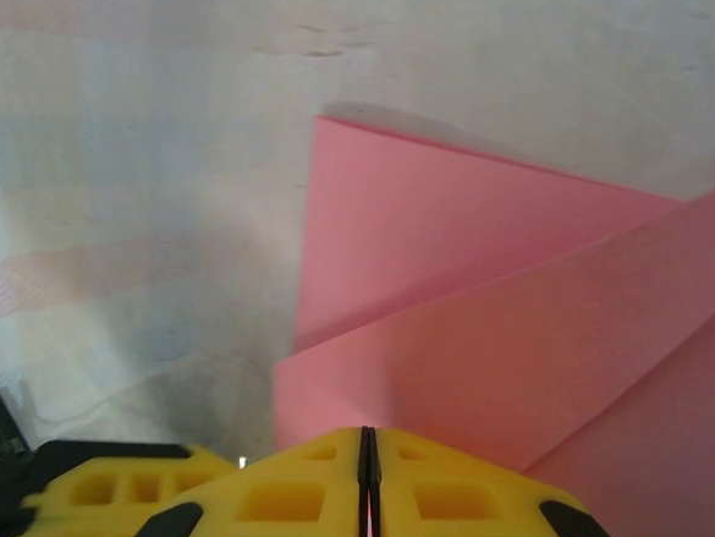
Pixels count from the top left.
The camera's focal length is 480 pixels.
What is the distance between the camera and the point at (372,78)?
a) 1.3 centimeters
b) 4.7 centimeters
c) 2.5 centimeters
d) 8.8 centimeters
d
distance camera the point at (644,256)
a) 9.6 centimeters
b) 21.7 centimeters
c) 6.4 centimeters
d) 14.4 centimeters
c
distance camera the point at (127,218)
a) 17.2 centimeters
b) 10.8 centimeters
a
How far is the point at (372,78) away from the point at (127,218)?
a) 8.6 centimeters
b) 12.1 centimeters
b
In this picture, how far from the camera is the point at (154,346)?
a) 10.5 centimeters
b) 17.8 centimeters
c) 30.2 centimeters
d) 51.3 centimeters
b
